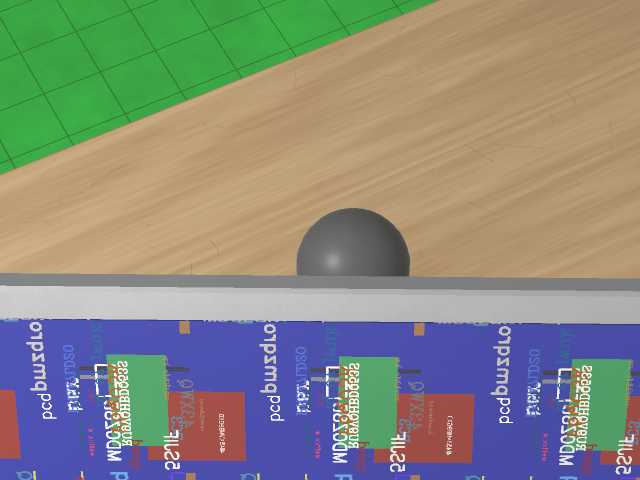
Let me know whether the spot at (x=296, y=433) is farther from the camera than 38cm.
yes
Let me know whether the spot at (x=442, y=433) is farther from the camera than 100cm.
no
Let me know whether the spot at (x=385, y=465) is farther from the camera than 130cm.
no
Let me know whether the spot at (x=33, y=326) is farther from the camera than 36cm.
yes
Let me know whether the spot at (x=298, y=265) is farther from the camera than 40cm.
yes
Let me know whether the spot at (x=118, y=88) is farther from the camera than 400cm.
no
Tell me how far it is between the spot at (x=118, y=88) and the spot at (x=298, y=265). I need it in cm. Roughly is fine. Leave out the unit.
121
Estimate depth: the spot at (x=255, y=23). I need it in cm. Roughly is fine. Leave out the unit.
195
